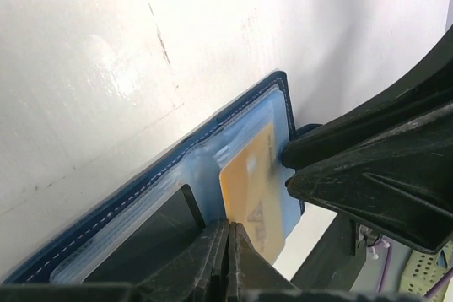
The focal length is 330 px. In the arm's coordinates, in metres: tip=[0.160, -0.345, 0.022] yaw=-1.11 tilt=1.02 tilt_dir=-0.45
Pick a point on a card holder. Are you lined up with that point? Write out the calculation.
Card holder: pixel (193, 164)
Going straight down, the gripper lands at: (203, 216)
Gap right in the picture ≈ -0.010 m
Gap up in the picture ≈ 0.029 m
Picture right, in the arm's axes = (cos(yaw), sin(yaw)) = (cos(-1.11), sin(-1.11)) = (0.445, -0.896)
Picture up, in the arm's axes = (-sin(yaw), cos(yaw)) = (0.896, 0.445)
Move = gap right * picture right + gap up * picture up = -0.010 * (0.445, -0.896) + 0.029 * (0.896, 0.445) = (0.022, 0.022) m
New position = tip + move = (0.160, -0.345) + (0.022, 0.022) = (0.182, -0.323) m
Distance to move = sqrt(0.022^2 + 0.022^2) = 0.031 m
Lined up (within 0.02 m)? 0.031 >= 0.02, so no
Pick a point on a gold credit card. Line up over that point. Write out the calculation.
Gold credit card: pixel (250, 177)
Going straight down, the gripper lands at: (203, 216)
Gap right in the picture ≈ 0.025 m
Gap up in the picture ≈ 0.016 m
Picture right, in the arm's axes = (cos(yaw), sin(yaw)) = (cos(-1.11), sin(-1.11)) = (0.445, -0.896)
Picture up, in the arm's axes = (-sin(yaw), cos(yaw)) = (0.896, 0.445)
Move = gap right * picture right + gap up * picture up = 0.025 * (0.445, -0.896) + 0.016 * (0.896, 0.445) = (0.025, -0.015) m
New position = tip + move = (0.160, -0.345) + (0.025, -0.015) = (0.185, -0.360) m
Distance to move = sqrt(0.025^2 + (-0.015)^2) = 0.029 m
Lined up to begin with (within 0.02 m)? 0.029 >= 0.02, so no
